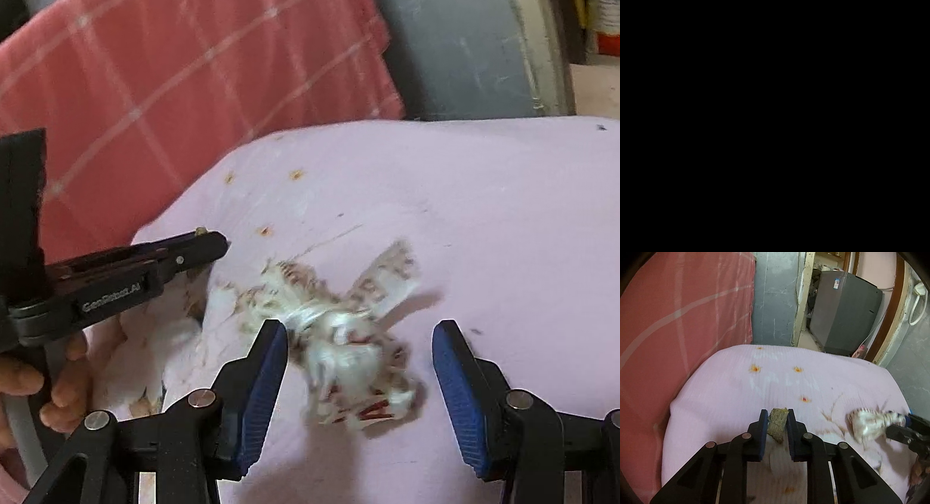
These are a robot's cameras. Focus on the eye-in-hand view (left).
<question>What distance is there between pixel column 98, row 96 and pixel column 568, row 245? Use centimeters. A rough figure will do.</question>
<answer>36 centimeters</answer>
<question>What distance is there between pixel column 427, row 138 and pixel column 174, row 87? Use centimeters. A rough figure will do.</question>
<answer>25 centimeters</answer>
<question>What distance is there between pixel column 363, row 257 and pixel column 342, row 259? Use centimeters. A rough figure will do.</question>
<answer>1 centimeter</answer>
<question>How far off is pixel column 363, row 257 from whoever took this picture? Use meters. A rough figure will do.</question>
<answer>0.17 meters</answer>
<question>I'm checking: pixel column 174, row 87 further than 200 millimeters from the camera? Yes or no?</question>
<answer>yes</answer>
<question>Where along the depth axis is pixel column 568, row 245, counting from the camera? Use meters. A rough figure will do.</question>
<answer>0.11 meters</answer>
